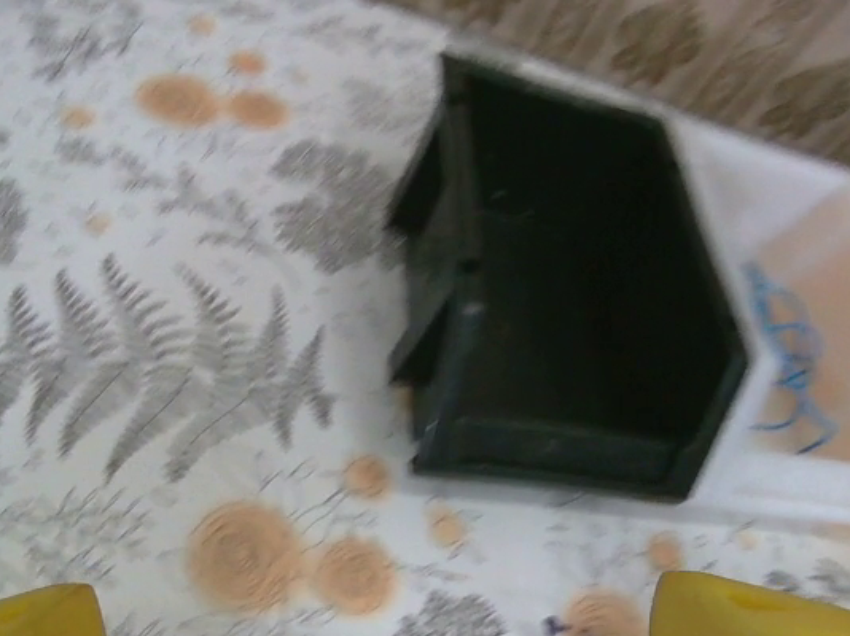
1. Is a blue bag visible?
No
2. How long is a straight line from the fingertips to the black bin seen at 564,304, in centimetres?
26.6
